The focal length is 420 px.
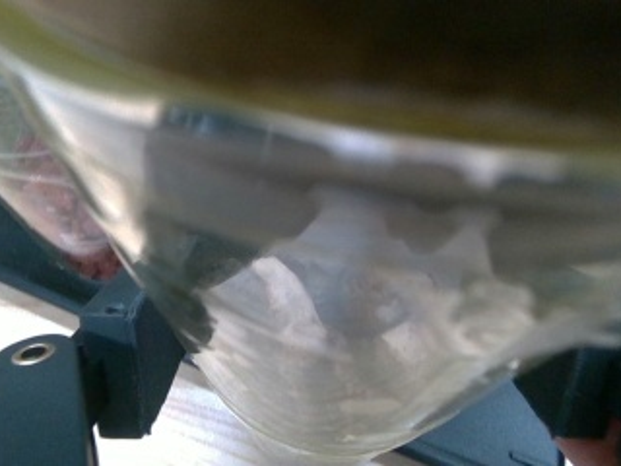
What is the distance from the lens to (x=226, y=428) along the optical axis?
162 millimetres

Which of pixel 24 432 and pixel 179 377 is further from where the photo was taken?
pixel 179 377

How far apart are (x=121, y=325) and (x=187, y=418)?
11.2 cm

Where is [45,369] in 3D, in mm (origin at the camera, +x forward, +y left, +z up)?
(60, 39, -20)

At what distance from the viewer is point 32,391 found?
2.21 inches

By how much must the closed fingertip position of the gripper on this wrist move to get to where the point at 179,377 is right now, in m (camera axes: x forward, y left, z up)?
(0.058, 0.059, -0.053)

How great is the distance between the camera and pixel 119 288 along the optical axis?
7.5cm

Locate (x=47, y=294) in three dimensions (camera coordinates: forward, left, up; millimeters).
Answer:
(169, 108, -25)

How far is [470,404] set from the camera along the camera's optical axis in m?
0.160

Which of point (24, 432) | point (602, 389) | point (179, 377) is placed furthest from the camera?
point (179, 377)

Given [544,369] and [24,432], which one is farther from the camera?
[544,369]

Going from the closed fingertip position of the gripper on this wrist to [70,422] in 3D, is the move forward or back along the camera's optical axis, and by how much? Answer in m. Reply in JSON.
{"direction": "back", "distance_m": 0.060}

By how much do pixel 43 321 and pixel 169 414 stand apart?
0.072m

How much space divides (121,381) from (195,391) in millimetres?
106

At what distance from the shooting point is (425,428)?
15.1 cm

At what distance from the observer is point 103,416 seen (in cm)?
7.1

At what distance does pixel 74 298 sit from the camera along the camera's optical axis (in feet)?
0.561

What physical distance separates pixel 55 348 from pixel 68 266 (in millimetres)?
129

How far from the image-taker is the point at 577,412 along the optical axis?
0.074 metres

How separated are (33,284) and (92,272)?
0.024 meters

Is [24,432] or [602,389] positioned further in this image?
[602,389]

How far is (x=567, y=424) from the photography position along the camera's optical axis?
0.074 m

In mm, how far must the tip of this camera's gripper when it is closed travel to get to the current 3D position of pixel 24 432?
76

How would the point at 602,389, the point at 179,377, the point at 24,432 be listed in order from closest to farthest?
the point at 24,432 < the point at 602,389 < the point at 179,377

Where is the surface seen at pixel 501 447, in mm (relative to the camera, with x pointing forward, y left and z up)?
(152, -68, -77)

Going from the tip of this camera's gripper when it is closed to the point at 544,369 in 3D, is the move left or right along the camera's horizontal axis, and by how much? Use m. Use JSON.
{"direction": "right", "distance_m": 0.039}
